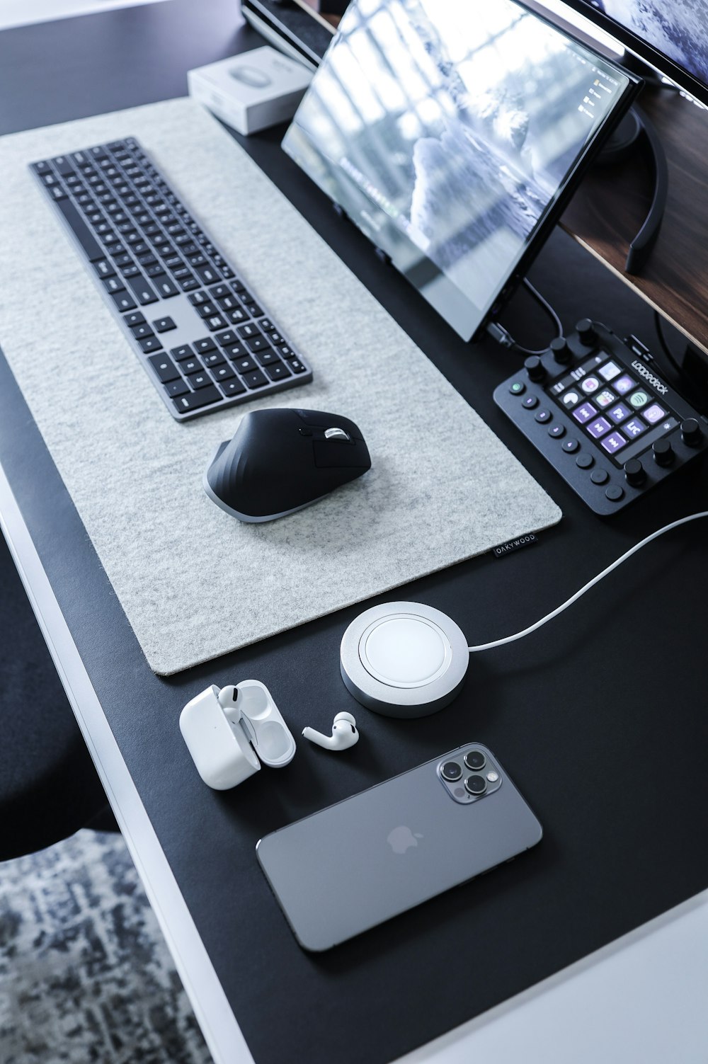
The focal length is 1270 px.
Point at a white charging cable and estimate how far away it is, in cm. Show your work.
Position in the image: (589, 584)
Opposite edges: (469, 653), (706, 510)
Size in the image = sqrt((706 - 469)**2 + (653 - 510)**2) = 277 px
Actual size ~ 17.5 cm
Depth = focal length * actual size / size in the image = 1270 * 17.5 / 277 = 80.2 cm
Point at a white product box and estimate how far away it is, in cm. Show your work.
Position in the image: (250, 88)
Opposite edges: (190, 92), (309, 83)
Size in the image = sqrt((309 - 190)**2 + (92 - 83)**2) = 119 px
Actual size ~ 10.8 cm
Depth = focal length * actual size / size in the image = 1270 * 10.8 / 119 = 115.3 cm
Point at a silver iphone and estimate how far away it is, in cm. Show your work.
Position in the image: (395, 845)
Opposite edges: (278, 898), (517, 791)
Size in the image = sqrt((517 - 278)**2 + (898 - 791)**2) = 262 px
Actual size ~ 14.8 cm
Depth = focal length * actual size / size in the image = 1270 * 14.8 / 262 = 71.7 cm
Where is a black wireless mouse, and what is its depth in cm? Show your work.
Position in the image: (284, 462)
Opposite edges: (205, 488), (363, 438)
Size in the image = sqrt((363 - 205)**2 + (488 - 438)**2) = 166 px
Actual size ~ 10.9 cm
Depth = focal length * actual size / size in the image = 1270 * 10.9 / 166 = 83.4 cm
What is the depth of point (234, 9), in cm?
130.5
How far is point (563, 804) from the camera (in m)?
0.748
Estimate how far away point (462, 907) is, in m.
0.710
